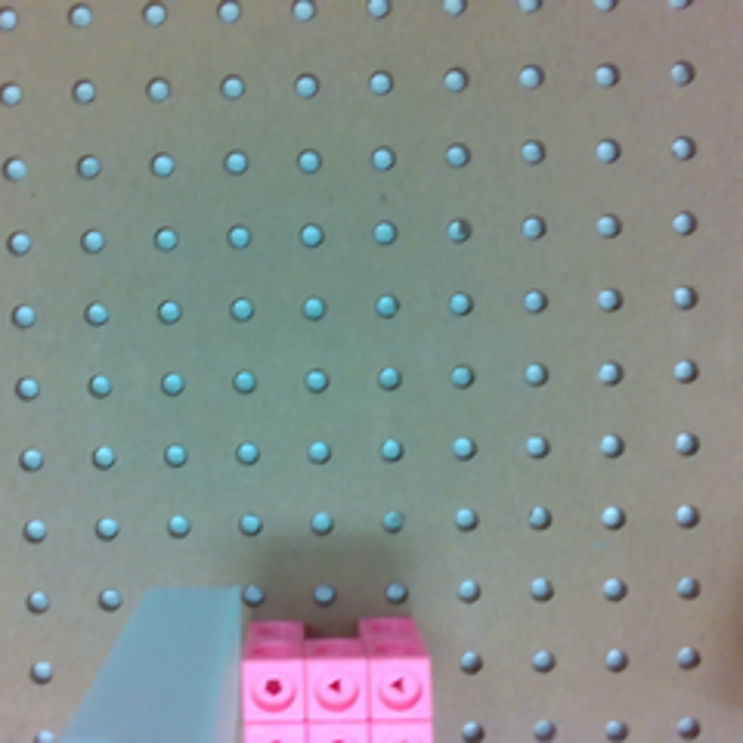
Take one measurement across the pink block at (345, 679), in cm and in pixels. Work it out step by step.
Actual span ≈ 1.8 cm
Endpoints: (308, 679), (366, 679)
Span in pixels = 366 − 308 = 58 px
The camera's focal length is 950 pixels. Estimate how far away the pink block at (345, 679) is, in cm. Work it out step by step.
Distance = focal length × actual span / span in pixels = 950 × 1.8 / 58 = 29.5 cm
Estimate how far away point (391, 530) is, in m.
0.333
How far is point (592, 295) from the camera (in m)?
0.327
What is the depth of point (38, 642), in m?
0.337
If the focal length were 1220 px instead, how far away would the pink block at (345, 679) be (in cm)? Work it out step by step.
Distance = focal length × actual span / span in pixels = 1220 × 1.8 / 58 = 37.9 cm
